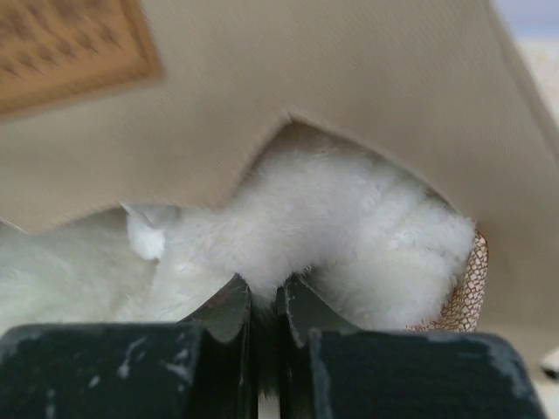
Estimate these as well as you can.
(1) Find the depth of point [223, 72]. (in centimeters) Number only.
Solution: 8.5
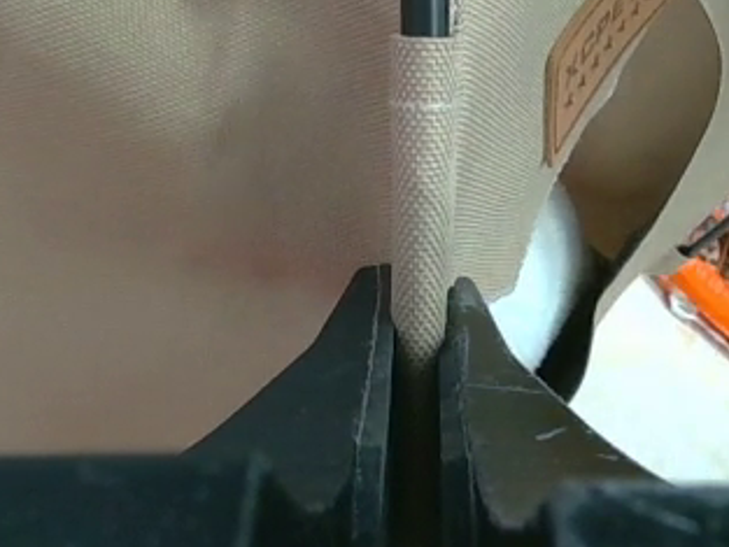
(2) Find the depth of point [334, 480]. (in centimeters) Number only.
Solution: 7.2
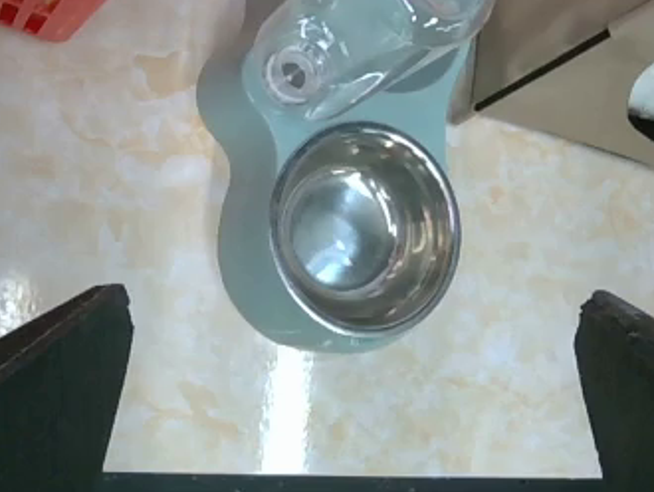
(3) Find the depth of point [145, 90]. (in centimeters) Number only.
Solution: 48.3
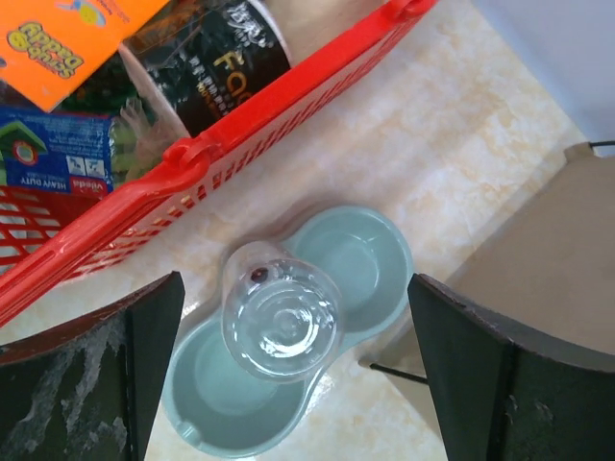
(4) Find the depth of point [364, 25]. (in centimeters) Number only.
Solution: 21.1
